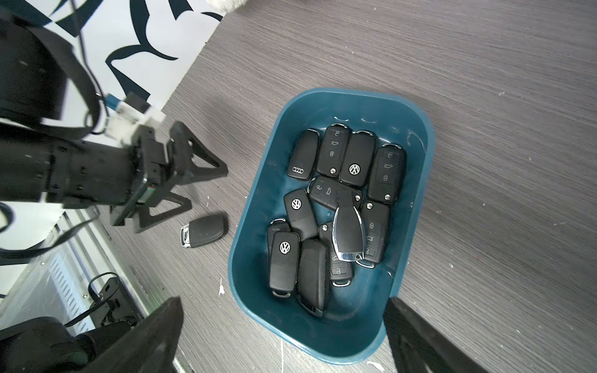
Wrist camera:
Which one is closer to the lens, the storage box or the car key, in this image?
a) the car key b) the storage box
b
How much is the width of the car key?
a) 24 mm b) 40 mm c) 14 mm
b
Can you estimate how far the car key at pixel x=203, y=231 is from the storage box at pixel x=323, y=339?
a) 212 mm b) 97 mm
a
